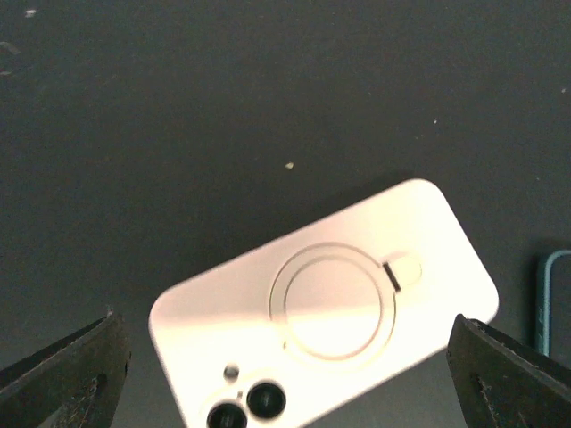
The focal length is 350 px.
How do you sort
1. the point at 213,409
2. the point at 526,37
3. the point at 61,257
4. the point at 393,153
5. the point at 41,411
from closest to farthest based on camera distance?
the point at 41,411 < the point at 213,409 < the point at 61,257 < the point at 393,153 < the point at 526,37

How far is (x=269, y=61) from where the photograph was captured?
0.19 m

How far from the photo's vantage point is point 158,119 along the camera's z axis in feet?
0.58

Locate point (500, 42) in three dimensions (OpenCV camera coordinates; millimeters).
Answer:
(126, -103, 204)

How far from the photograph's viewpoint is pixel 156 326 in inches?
5.72

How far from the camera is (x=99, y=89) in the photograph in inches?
7.07

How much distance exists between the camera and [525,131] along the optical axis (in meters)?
0.19

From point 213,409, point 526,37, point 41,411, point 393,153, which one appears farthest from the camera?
point 526,37

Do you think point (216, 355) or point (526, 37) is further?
point (526, 37)

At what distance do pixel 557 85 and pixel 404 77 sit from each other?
9.1 cm

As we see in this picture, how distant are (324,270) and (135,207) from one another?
9.4cm

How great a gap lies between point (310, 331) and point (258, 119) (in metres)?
0.11

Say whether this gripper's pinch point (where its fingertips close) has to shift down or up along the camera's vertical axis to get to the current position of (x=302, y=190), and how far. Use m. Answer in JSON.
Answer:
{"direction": "up", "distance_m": 0.046}

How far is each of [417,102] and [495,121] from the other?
45 millimetres

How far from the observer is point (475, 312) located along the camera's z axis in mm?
158

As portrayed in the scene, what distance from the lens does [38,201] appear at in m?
0.17

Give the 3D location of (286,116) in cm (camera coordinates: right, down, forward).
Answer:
(0.0, -5.2, 18.3)

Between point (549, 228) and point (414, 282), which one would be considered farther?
point (549, 228)

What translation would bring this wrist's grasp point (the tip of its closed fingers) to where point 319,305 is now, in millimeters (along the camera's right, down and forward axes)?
(14, 5, 56)

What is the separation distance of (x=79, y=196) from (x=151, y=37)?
9.4 centimetres

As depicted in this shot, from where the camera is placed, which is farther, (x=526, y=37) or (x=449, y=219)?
(x=526, y=37)

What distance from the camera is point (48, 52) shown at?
0.18m

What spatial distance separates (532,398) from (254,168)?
14.0 cm

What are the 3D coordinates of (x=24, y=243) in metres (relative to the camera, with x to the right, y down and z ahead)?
(-0.121, 0.013, 0.160)

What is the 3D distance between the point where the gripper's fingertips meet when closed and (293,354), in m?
0.06

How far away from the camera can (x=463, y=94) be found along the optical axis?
194mm

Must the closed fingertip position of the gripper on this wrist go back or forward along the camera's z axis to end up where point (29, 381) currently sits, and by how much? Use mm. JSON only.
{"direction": "back", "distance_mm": 34}
